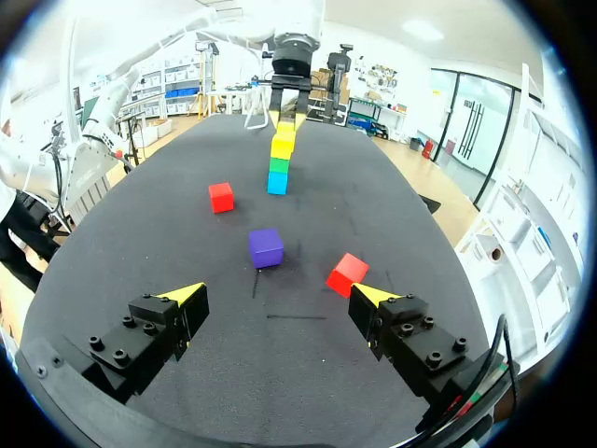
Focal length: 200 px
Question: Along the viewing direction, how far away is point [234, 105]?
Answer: 3.22 metres.

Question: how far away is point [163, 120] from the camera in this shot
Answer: 2.87 metres.

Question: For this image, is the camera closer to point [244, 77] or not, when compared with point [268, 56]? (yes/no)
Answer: No.

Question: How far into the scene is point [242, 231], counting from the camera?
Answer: 0.25 metres.

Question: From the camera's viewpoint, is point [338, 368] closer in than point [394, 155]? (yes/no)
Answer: Yes.

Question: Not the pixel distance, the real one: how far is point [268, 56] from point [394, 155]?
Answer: 3.40 metres.

